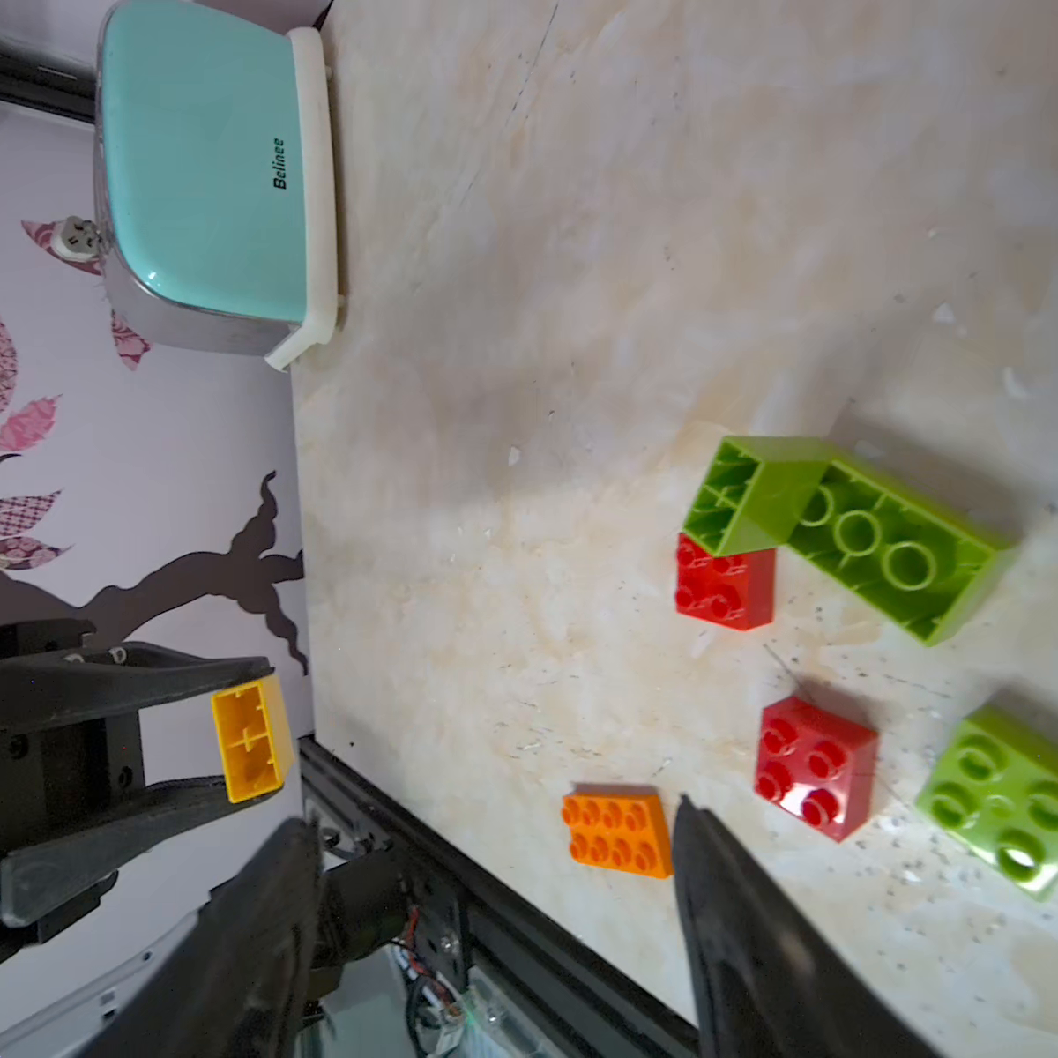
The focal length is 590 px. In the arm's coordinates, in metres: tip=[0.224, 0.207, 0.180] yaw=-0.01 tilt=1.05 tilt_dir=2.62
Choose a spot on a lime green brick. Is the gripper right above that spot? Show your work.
Lime green brick: at (882, 538)
Where the gripper would land: (945, 677)
Gap right in the image ≈ -0.008 m
Gap up in the image ≈ 0.041 m
Image right, in the arm's axes = (cos(yaw), sin(yaw)) = (cos(-0.01), sin(-0.01)) = (1.000, -0.010)
Image up, in the arm's axes = (-sin(yaw), cos(yaw)) = (0.010, 1.000)
Move = gap right * image right + gap up * image up = -0.008 * (1.000, -0.010) + 0.041 * (0.010, 1.000) = (-0.008, 0.041) m
New position = tip + move = (0.224, 0.207) + (-0.008, 0.041) = (0.216, 0.248) m
Length of the move = sqrt((-0.008)^2 + 0.041^2) = 0.042 m
Lined up (within 0.02 m)? 0.042 >= 0.02, so no
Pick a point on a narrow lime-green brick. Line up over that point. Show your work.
Narrow lime-green brick: at (1017, 799)
Where the gripper would land: (945, 677)
Gap right in the image ≈ 0.023 m
Gap up in the image ≈ -0.022 m
Image right, in the arm's axes = (cos(yaw), sin(yaw)) = (cos(-0.01), sin(-0.01)) = (1.000, -0.010)
Image up, in the arm's axes = (-sin(yaw), cos(yaw)) = (0.010, 1.000)
Move = gap right * image right + gap up * image up = 0.023 * (1.000, -0.010) + (-0.022) * (0.010, 1.000) = (0.023, -0.022) m
New position = tip + move = (0.224, 0.207) + (0.023, -0.022) = (0.247, 0.185) m
Length of the move = sqrt(0.023^2 + (-0.022)^2) = 0.032 m
Lined up already (within 0.02 m)? 0.032 >= 0.02, so no
